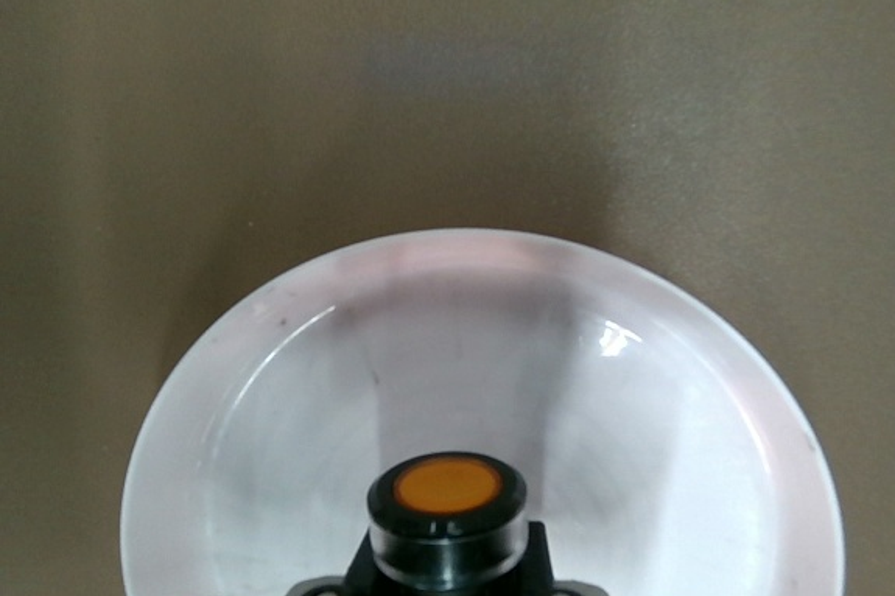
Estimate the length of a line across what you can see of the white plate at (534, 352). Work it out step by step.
Actual size ≈ 17.3 cm
Edges: (150, 413), (829, 477)
Size in pixels = √((829 - 150)² + (477 - 413)²) = 682 px
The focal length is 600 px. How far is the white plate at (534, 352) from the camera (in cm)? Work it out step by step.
Depth = focal length × actual size / size in pixels = 600 × 17.3 / 682 = 15.2 cm
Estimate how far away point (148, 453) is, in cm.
15.8
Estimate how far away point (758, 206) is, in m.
0.148
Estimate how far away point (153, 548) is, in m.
0.164
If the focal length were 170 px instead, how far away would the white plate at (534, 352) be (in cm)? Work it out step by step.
Depth = focal length × actual size / size in pixels = 170 × 17.3 / 682 = 4.3 cm
